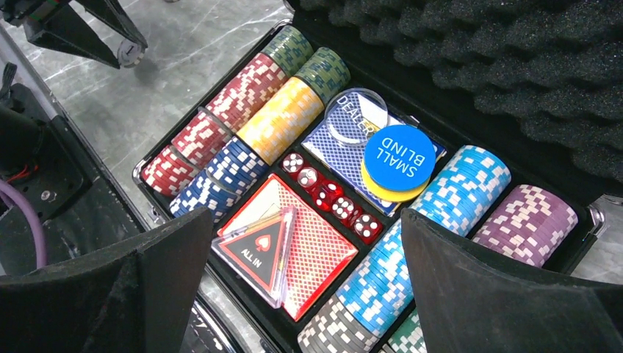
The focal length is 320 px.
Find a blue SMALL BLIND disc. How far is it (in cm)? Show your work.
Position in the image: (399, 156)
Opposite edges: (364, 158), (435, 158)
Size in pixels = 435 - 364 = 71 px
True size: about 4.9 cm
Depth = focal length * true size / size in pixels = 320 * 4.9 / 71 = 22.1 cm
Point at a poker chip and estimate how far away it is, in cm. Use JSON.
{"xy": [530, 222], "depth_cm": 18.9}
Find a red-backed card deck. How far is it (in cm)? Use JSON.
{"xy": [323, 251], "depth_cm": 22.8}
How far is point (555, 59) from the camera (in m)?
0.16
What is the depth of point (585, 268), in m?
0.22
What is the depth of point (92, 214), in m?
0.31
